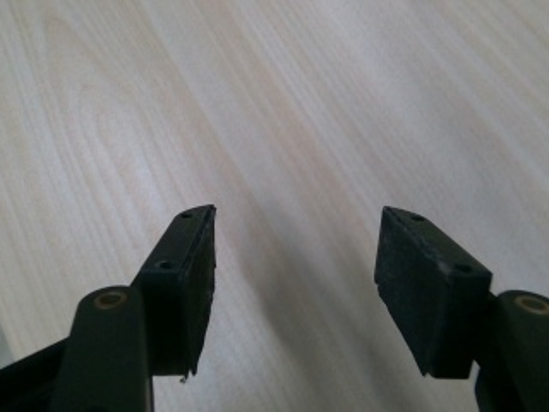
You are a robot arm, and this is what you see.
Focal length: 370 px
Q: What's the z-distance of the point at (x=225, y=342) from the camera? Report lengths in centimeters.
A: about 12.7 centimeters
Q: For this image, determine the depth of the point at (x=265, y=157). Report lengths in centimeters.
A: about 13.4 centimeters
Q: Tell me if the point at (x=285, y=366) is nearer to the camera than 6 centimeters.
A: no
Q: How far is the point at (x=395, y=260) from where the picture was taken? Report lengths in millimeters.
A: about 87 millimeters
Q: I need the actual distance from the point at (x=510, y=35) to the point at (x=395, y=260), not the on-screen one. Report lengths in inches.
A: about 3.8 inches
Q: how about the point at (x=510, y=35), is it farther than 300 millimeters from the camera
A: no
